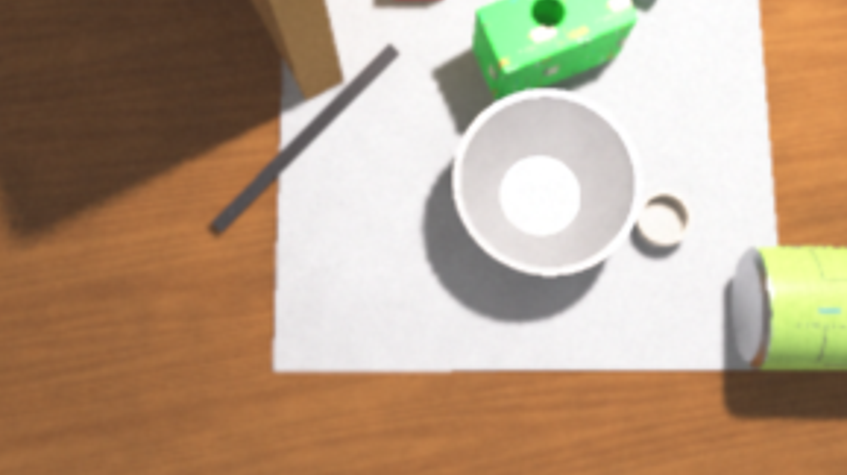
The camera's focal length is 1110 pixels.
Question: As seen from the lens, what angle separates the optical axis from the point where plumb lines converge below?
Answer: 9°.

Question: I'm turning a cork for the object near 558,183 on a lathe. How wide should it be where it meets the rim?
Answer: 11 cm.

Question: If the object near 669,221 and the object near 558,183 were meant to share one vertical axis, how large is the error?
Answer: 8 cm.

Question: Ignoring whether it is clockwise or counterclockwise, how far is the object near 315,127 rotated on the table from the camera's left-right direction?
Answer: 47°.

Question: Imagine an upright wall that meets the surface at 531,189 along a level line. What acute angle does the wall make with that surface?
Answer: 90°.

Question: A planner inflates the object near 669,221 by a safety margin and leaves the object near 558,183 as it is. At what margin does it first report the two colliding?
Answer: 2 cm.

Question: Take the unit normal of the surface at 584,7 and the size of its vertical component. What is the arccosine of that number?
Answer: 0°.

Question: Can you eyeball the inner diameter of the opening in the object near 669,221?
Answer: 3 cm.

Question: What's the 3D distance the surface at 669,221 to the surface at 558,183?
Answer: 8 cm.

